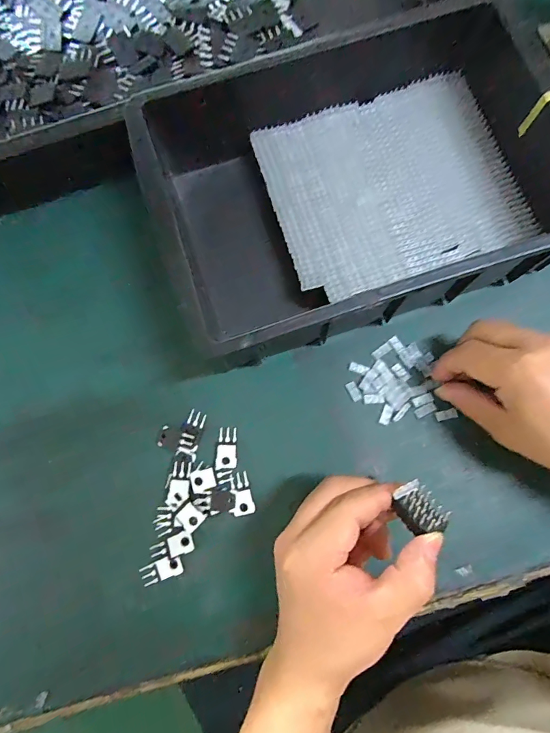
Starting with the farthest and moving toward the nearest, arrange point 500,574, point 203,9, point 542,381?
1. point 203,9
2. point 500,574
3. point 542,381

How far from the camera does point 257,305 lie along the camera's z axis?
343 mm

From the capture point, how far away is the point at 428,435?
31.8 cm

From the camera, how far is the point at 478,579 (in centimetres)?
29.6

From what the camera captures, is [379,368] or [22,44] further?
[22,44]

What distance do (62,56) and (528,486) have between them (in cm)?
55.8

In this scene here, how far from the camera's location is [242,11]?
15.52 inches

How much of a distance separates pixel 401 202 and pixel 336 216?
0.174 feet

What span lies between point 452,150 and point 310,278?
0.528ft

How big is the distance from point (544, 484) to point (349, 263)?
22.1 cm

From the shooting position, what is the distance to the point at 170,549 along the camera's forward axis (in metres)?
0.30

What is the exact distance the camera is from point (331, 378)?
329 millimetres

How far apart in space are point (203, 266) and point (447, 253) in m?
0.20

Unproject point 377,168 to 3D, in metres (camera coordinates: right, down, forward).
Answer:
(0.083, -0.161, 0.332)

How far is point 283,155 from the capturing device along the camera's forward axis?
1.113 feet

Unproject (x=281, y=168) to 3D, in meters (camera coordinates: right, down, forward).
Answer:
(0.005, -0.163, 0.337)

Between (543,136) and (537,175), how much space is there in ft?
0.08

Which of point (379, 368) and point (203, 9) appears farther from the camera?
point (203, 9)

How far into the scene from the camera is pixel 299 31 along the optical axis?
1.280 feet

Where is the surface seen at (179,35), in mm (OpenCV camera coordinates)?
(-91, -316, 389)

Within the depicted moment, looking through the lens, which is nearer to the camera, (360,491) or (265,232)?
(360,491)

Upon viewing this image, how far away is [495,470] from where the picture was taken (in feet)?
1.02

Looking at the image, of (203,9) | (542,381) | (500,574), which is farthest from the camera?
(203,9)
